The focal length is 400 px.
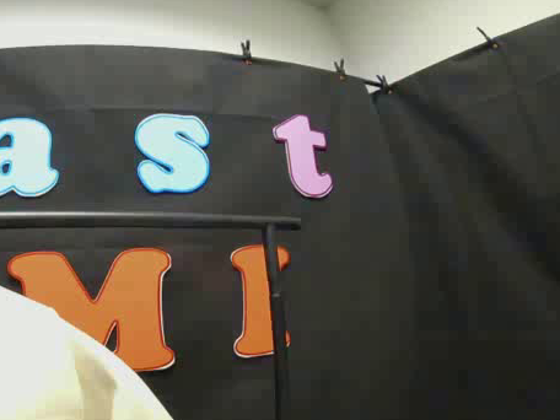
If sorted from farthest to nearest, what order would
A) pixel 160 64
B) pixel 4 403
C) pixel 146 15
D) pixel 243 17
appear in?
1. pixel 243 17
2. pixel 146 15
3. pixel 160 64
4. pixel 4 403

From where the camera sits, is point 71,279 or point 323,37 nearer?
point 71,279

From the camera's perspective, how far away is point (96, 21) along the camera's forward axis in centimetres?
138.8

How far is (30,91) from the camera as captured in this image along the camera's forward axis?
899 millimetres

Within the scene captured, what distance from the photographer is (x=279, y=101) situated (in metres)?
1.29

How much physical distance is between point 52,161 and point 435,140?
4.230 ft

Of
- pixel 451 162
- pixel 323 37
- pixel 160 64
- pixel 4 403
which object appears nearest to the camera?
pixel 4 403

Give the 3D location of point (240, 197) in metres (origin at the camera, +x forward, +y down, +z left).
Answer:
(1.067, -0.039, 0.107)

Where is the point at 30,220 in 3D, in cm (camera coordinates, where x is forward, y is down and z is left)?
(32.4, 0.5, 24.0)

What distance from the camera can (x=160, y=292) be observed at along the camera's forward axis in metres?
0.86

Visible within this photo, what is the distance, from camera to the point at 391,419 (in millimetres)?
1120

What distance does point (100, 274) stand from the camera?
0.80 metres

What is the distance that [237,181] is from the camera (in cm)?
108.4

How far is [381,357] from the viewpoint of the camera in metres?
1.16

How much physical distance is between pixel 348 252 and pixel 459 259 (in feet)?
1.35

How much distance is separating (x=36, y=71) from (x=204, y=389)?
3.667 ft

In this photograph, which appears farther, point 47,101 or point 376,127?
point 376,127

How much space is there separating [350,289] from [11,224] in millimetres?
1013

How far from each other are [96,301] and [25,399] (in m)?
0.65

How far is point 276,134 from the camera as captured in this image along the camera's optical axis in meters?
1.21

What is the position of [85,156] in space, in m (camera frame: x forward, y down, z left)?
(0.906, -0.170, 0.483)

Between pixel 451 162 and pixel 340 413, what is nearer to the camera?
pixel 340 413

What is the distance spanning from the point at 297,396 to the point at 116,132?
0.96 m
